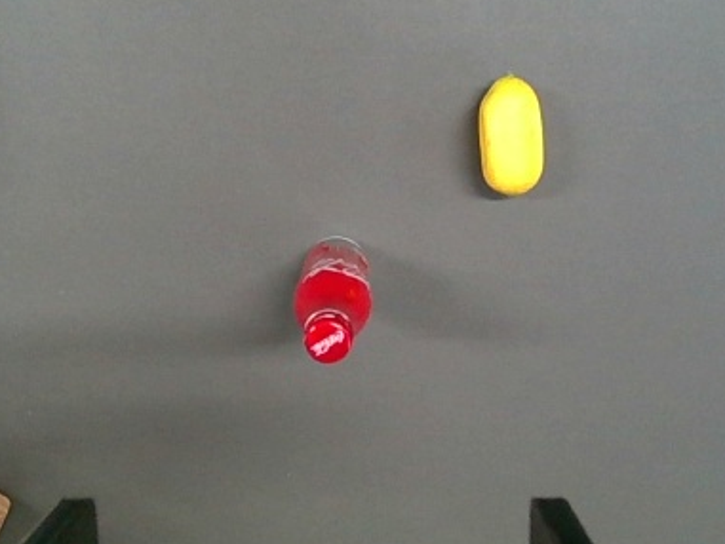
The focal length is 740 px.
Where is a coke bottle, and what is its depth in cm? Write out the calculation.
Pixel: (330, 305)
Opposite edges: (293, 301), (372, 301)
Apparent size = 372 - 293 = 79 px
Physical size ≈ 5.1 cm
Depth = focal length * physical size / apparent size = 740 * 5.1 / 79 = 47.8 cm
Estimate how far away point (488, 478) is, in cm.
63.1
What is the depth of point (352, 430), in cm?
62.1
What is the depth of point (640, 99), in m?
0.565
